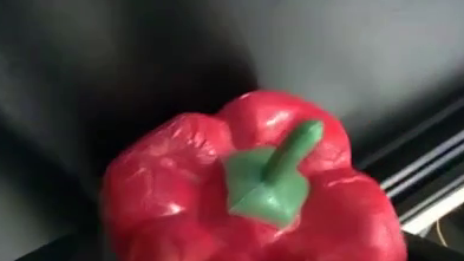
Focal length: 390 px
How far does the red pepper sit from the gripper fingertips? A rough figure will do.

26 millimetres

